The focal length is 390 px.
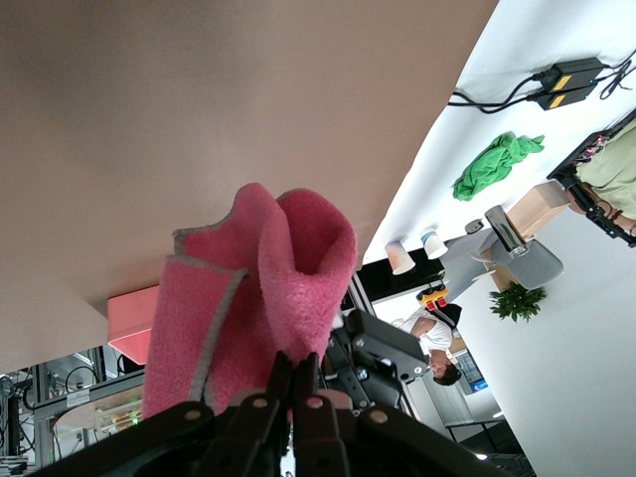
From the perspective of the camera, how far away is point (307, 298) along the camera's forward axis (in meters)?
0.15

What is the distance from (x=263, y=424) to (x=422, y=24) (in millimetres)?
547

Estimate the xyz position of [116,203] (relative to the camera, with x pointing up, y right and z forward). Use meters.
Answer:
(0.059, -0.306, 0.574)

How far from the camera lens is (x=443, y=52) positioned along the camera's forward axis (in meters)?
0.56

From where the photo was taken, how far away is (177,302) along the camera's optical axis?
18.9cm

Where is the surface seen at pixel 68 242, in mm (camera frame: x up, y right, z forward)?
(0, -402, 607)

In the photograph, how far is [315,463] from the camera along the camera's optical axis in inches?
3.36

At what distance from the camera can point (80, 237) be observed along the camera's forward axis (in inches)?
23.80

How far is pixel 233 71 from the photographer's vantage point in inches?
18.19

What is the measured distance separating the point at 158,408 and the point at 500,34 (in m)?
0.67

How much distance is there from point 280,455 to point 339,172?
64.0cm

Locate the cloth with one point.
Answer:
(260, 288)

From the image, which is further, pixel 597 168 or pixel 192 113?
pixel 597 168

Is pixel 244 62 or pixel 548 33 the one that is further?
pixel 548 33

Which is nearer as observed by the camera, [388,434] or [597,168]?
[388,434]

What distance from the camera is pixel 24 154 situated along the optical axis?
45.0cm

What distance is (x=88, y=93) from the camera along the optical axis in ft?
1.37

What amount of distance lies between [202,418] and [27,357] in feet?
3.44
